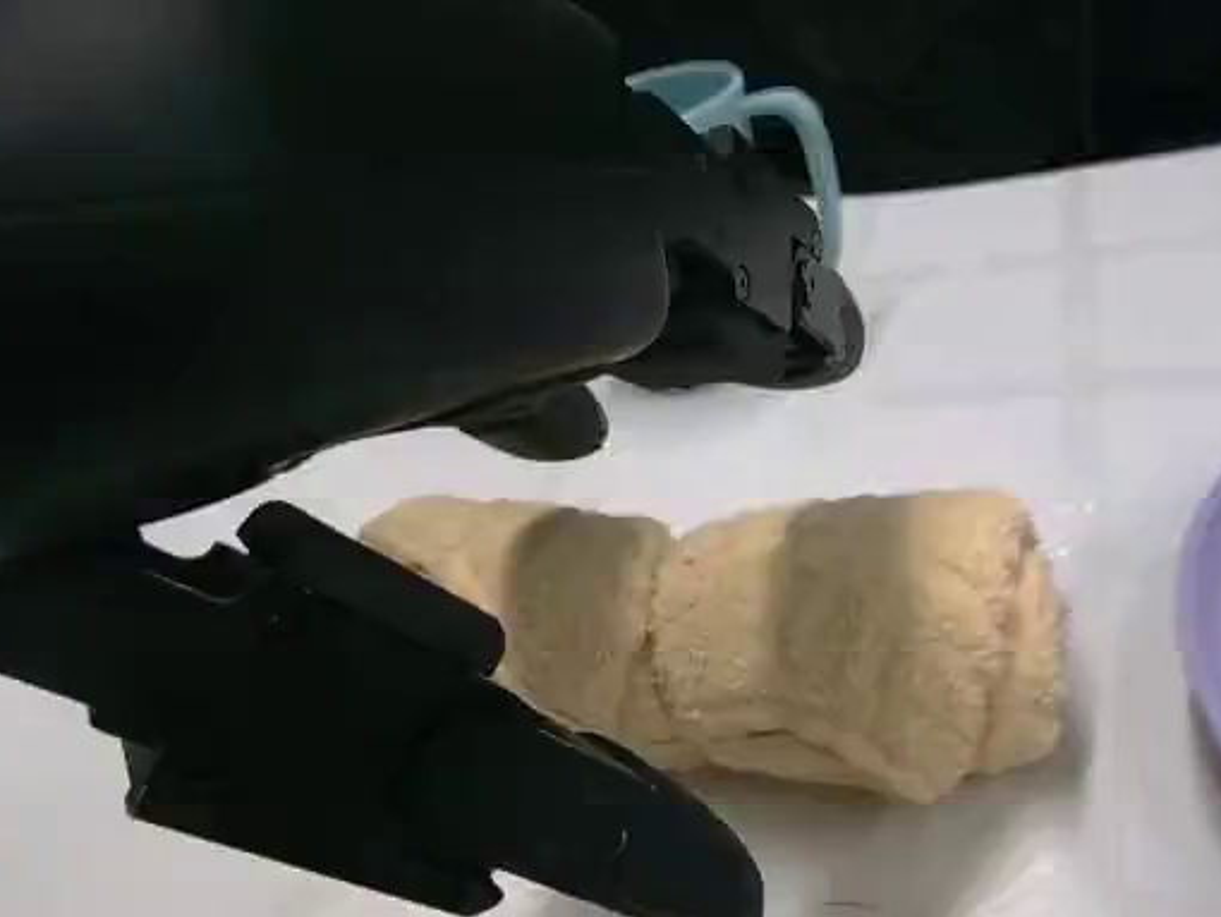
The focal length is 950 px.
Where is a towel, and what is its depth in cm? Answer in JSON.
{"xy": [796, 633], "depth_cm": 17.7}
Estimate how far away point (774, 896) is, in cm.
19.7
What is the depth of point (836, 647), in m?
0.173
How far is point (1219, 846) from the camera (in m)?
0.176
